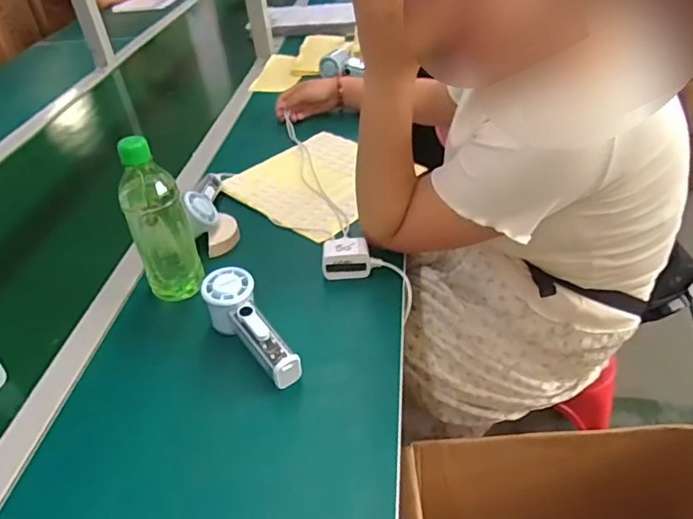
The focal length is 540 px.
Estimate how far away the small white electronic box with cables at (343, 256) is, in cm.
68.6
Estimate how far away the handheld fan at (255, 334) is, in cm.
59.1
